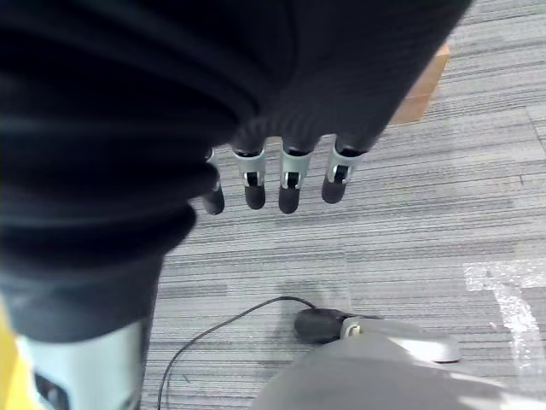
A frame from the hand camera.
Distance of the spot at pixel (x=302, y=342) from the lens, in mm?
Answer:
Approximately 553 millimetres.
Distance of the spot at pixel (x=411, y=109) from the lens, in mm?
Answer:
Approximately 667 millimetres.
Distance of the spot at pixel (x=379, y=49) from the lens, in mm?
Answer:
Approximately 63 millimetres.
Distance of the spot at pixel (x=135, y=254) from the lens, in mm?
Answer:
Approximately 61 millimetres.
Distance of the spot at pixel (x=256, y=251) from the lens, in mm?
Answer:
Approximately 637 millimetres.
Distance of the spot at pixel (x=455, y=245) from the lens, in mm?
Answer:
Approximately 591 millimetres.
